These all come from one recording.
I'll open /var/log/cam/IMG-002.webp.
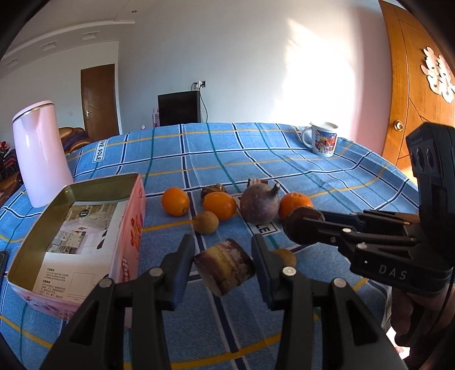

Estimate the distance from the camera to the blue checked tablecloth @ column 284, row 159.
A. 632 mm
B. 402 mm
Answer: B
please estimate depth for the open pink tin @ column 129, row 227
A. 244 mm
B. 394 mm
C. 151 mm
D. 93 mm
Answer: C
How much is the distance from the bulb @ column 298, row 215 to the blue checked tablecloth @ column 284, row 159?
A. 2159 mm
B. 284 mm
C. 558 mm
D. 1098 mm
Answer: B
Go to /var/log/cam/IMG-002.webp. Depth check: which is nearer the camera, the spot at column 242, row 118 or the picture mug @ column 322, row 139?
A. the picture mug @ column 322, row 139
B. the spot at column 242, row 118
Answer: A
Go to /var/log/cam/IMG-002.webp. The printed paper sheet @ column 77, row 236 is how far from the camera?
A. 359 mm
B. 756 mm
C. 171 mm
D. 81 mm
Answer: C
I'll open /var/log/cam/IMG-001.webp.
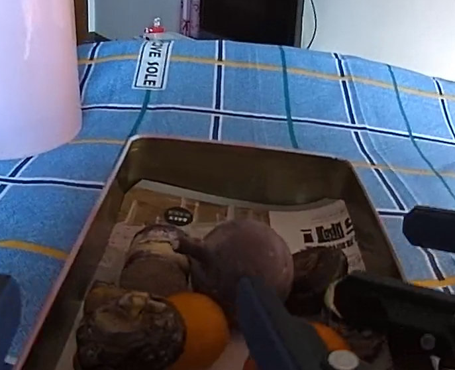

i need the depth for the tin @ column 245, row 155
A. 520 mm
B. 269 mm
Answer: B
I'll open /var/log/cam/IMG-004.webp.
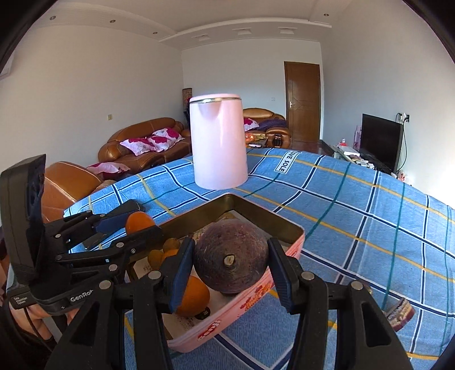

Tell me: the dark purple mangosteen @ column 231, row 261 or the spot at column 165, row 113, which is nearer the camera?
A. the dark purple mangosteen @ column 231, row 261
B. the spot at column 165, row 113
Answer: A
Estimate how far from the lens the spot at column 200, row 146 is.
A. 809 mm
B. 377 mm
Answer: B
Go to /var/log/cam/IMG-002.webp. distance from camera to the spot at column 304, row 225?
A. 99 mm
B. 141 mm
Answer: B
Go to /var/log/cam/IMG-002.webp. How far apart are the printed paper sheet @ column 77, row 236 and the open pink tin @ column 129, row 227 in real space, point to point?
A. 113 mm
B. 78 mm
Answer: A
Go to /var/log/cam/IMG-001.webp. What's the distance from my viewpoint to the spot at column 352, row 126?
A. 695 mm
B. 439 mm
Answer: B
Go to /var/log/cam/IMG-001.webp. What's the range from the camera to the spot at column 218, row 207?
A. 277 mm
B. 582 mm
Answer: A
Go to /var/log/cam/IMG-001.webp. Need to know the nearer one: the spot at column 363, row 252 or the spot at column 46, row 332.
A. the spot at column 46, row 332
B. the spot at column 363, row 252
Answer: A
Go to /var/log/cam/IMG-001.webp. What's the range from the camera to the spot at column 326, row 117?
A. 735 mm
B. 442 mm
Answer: B
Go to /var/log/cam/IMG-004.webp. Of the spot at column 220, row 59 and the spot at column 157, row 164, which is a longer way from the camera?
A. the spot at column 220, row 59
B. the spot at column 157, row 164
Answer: A
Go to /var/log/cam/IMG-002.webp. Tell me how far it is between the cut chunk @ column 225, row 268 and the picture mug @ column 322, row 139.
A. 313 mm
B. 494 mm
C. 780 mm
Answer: B
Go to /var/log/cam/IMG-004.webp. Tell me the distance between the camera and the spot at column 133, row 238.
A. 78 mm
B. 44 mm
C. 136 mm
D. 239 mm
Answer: C
